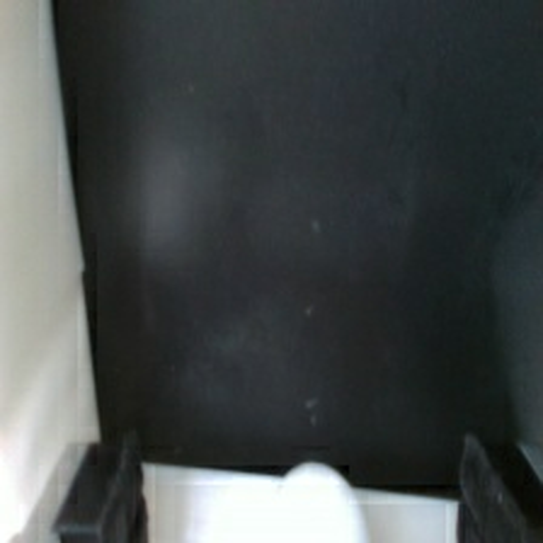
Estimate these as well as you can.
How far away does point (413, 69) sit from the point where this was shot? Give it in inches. 2.9 inches
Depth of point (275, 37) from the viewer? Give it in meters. 0.075 meters
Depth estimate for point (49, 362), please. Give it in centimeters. 7.4 centimeters
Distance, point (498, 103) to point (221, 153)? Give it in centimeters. 5.5 centimeters
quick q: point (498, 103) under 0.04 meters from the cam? nope
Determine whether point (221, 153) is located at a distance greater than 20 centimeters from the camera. nope
